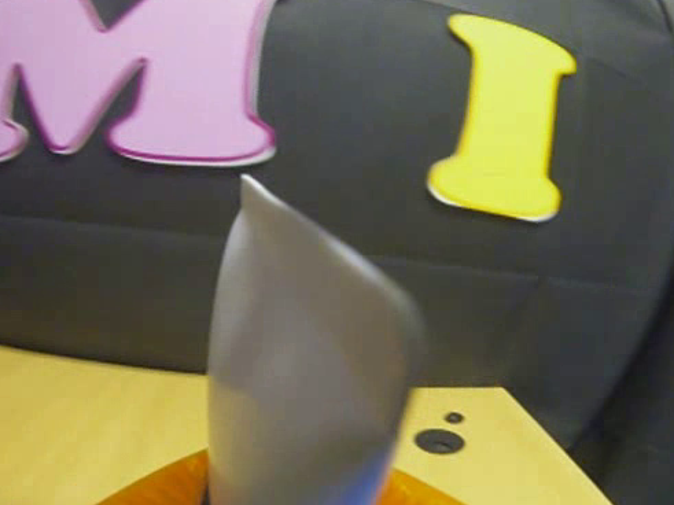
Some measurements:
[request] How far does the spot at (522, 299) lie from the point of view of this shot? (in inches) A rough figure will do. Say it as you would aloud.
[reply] Eighteen inches.
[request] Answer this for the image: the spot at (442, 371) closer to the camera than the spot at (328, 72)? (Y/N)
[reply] N.
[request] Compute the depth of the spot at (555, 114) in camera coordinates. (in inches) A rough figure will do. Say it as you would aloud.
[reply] Sixteen inches.
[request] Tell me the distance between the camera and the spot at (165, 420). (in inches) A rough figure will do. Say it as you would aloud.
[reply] Fourteen inches.
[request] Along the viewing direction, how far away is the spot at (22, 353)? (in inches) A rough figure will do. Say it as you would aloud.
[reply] Sixteen inches.
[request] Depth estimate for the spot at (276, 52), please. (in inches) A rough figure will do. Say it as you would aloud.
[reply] Thirteen inches.
